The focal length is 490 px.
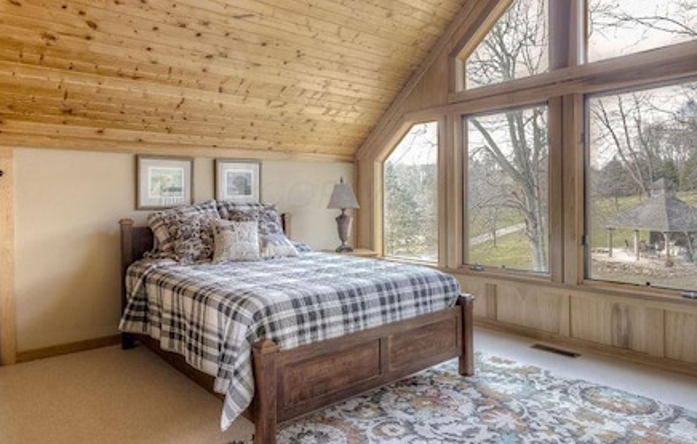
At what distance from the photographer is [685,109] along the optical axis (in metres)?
3.67

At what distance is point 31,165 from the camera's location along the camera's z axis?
3.84 m

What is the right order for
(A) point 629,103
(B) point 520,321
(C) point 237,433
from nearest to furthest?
(C) point 237,433
(A) point 629,103
(B) point 520,321

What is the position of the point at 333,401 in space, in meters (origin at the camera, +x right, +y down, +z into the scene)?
(-0.09, 1.00, 2.84)

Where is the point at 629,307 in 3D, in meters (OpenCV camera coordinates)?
(2.17, 0.65, 3.95)

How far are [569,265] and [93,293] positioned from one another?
4.07 meters

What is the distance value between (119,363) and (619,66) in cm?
455

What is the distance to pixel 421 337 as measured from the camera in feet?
11.0

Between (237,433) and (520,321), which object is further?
(520,321)

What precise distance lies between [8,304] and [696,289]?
5164mm

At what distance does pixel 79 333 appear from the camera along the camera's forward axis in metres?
4.14

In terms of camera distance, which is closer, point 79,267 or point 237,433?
point 237,433

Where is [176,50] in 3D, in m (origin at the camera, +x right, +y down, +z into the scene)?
(-1.33, -1.33, 3.68)

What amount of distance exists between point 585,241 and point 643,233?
43cm

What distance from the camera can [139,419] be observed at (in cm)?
291

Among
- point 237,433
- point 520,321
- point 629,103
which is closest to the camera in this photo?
point 237,433

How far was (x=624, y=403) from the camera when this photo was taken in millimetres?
3146

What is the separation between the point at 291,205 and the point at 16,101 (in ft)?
9.30

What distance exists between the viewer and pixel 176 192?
15.2 feet

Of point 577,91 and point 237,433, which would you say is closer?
point 237,433

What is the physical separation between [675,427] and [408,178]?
3.48 metres

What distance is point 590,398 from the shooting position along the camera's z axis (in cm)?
321

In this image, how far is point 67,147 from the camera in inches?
157
